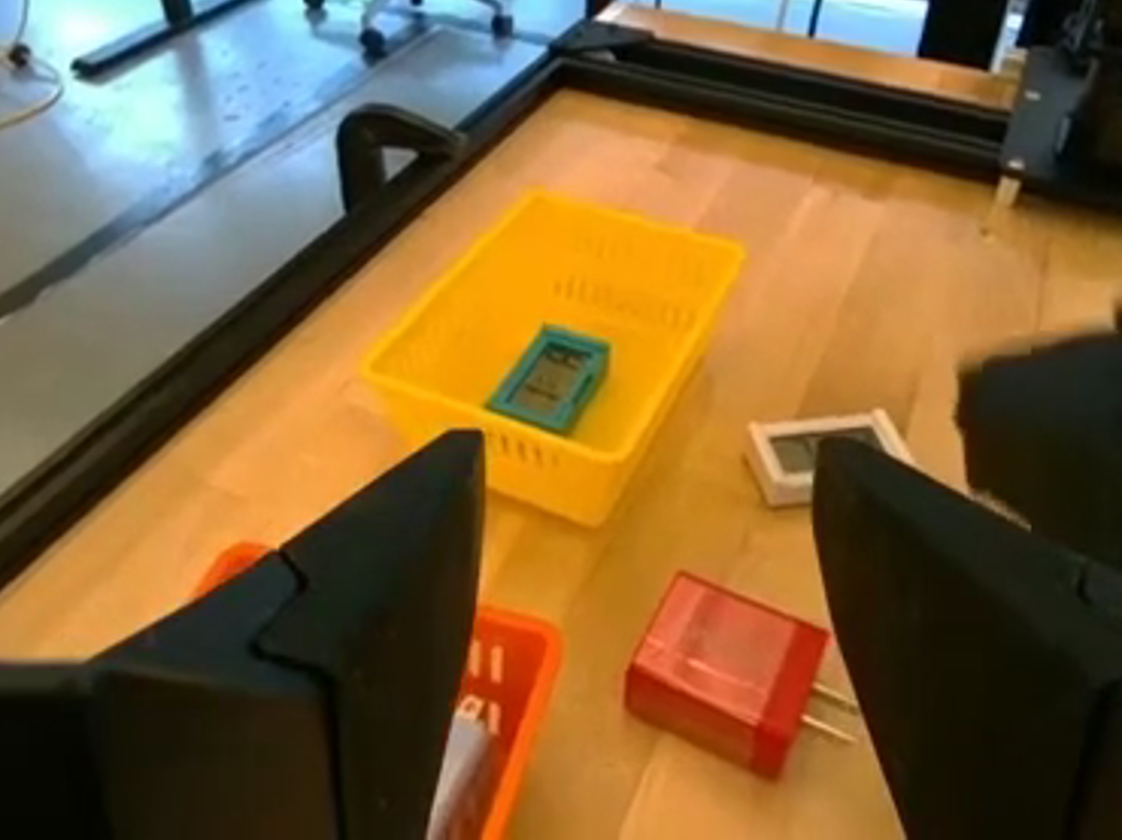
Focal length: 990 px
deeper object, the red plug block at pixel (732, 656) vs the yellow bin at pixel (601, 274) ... the yellow bin
